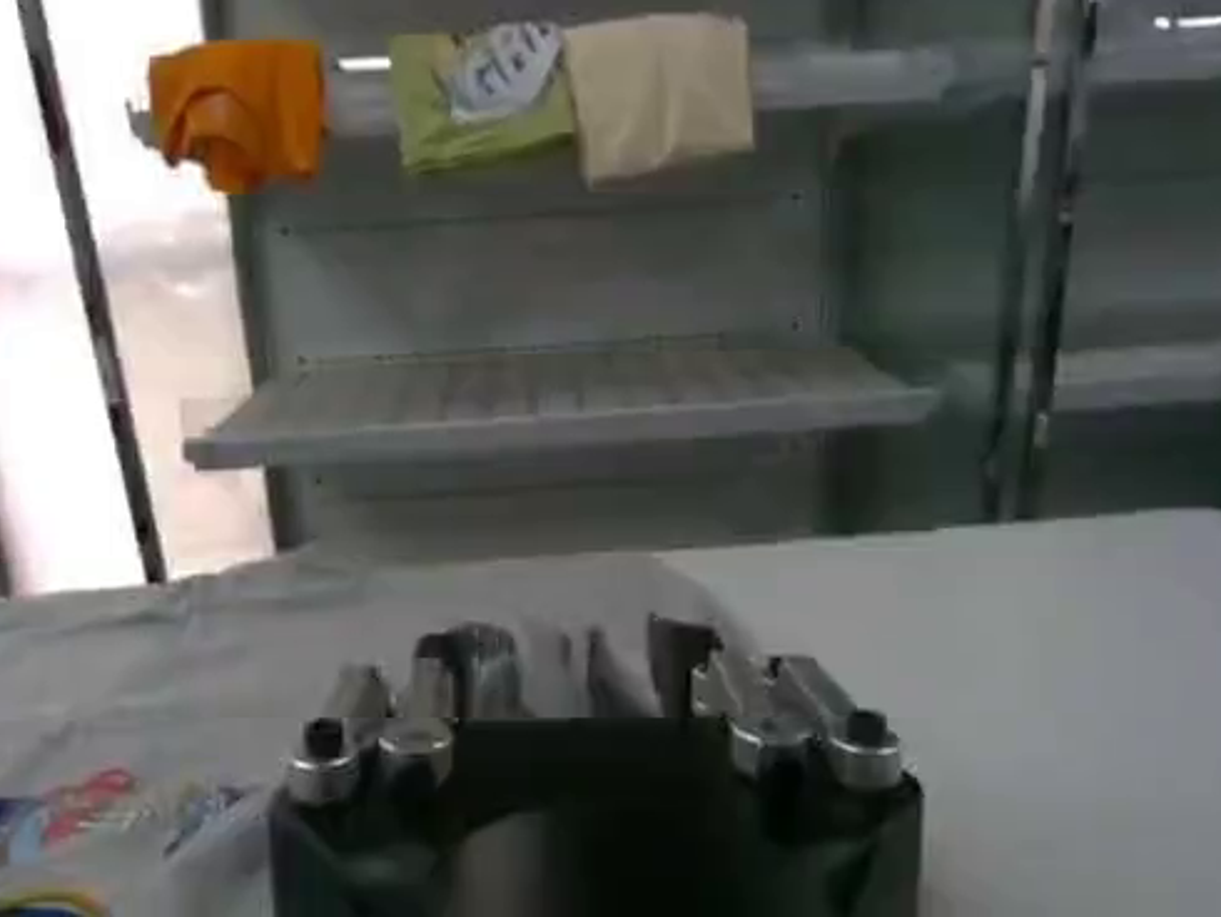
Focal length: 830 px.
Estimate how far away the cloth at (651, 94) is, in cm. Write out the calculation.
True size ≈ 18.6 cm
Edges: (575, 106), (748, 79)
Size in pixels = √((748 − 575)² + (106 − 79)²) = 175 px
Depth = focal length × true size ÷ size in pixels = 830 × 18.6 ÷ 175 = 88.2 cm
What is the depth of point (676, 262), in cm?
129.4
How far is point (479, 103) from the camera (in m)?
0.868
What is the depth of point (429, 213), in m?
1.262
